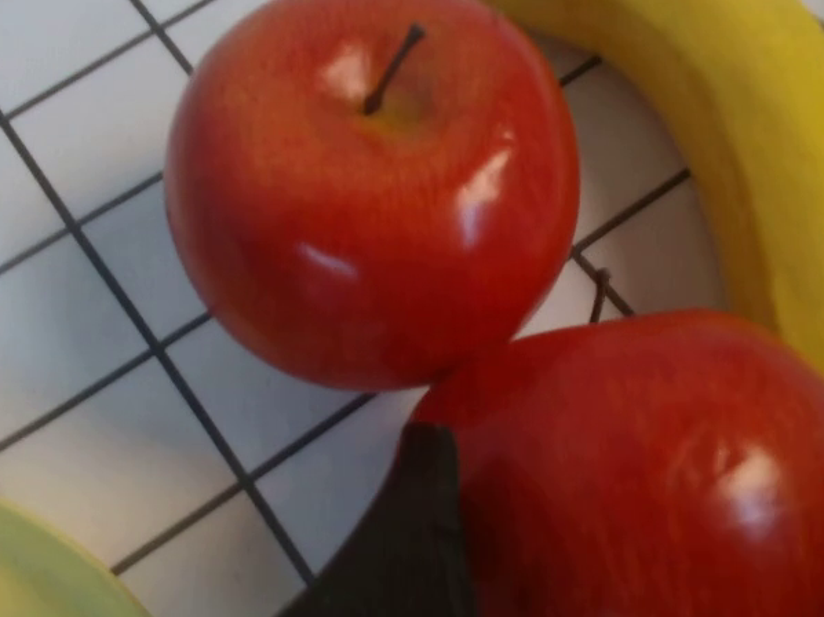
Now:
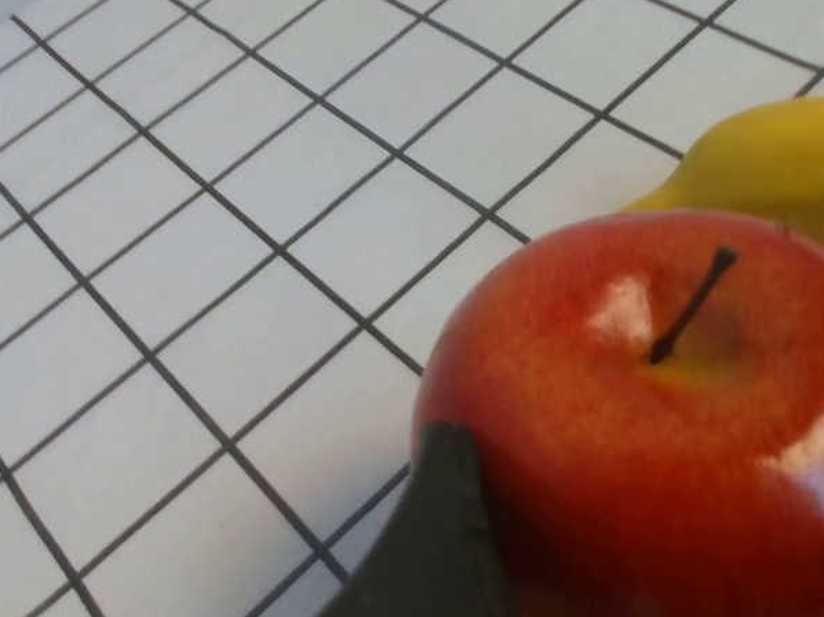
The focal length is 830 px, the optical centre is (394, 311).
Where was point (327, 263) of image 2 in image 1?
out of view
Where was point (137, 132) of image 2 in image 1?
out of view
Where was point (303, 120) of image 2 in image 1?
out of view
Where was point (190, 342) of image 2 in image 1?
out of view
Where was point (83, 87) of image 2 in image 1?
out of view
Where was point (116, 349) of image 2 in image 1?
out of view
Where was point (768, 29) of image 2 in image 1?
out of view
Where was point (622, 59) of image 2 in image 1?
out of view
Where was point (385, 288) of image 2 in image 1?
out of view
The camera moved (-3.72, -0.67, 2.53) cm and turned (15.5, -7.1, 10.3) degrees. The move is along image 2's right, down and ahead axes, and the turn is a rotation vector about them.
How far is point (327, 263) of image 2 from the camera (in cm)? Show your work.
Match in image 1: out of view, so can't triangulate
Estimated depth: about 25.9 cm
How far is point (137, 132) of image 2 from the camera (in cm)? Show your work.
Match in image 1: out of view, so can't triangulate
Estimated depth: about 31.6 cm
